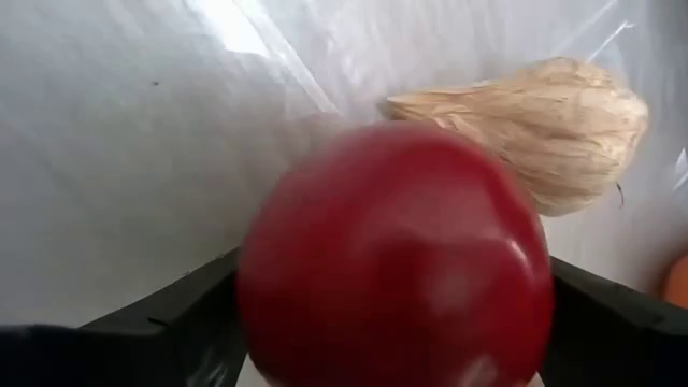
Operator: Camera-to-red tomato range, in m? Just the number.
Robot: 0.061
